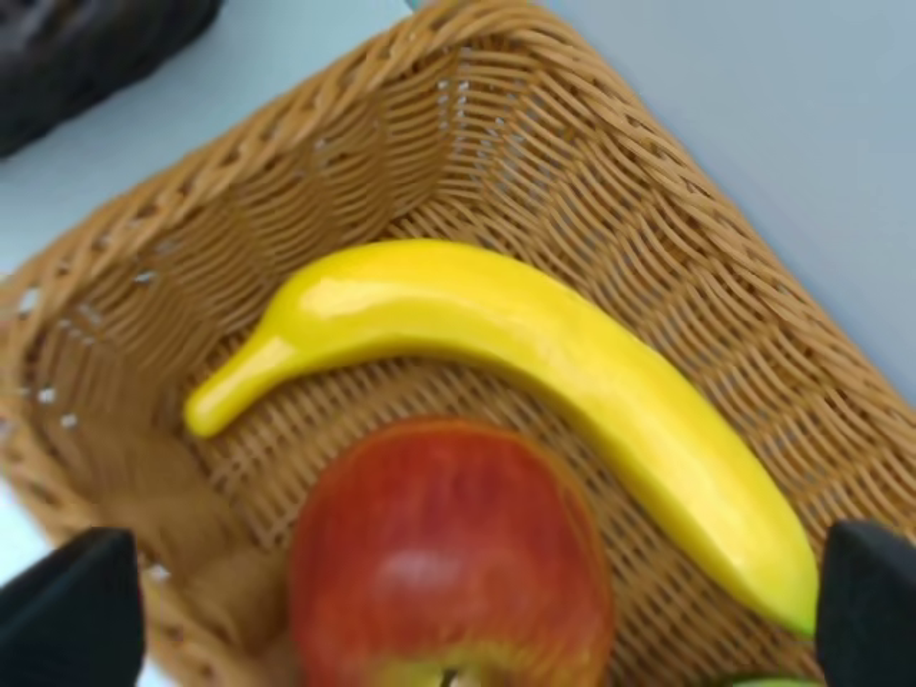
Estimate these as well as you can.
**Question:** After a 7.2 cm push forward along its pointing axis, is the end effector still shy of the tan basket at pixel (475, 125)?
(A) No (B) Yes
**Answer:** (B) Yes

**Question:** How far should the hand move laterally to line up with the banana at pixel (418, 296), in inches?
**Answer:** Left 0.6 in

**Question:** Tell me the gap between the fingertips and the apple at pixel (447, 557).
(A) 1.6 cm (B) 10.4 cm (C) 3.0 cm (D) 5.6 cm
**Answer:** (D) 5.6 cm

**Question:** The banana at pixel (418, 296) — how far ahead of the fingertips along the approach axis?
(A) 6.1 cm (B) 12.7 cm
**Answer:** (B) 12.7 cm

